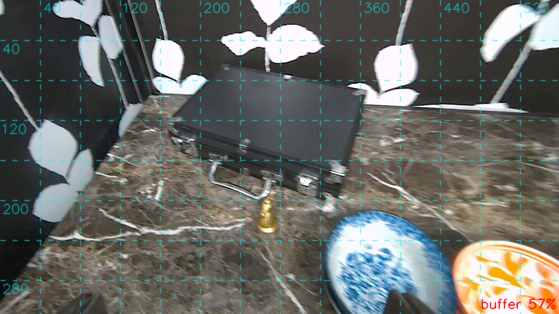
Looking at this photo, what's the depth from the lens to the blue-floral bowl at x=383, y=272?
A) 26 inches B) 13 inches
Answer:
B
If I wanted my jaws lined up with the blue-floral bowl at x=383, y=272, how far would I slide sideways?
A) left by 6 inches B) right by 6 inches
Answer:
B
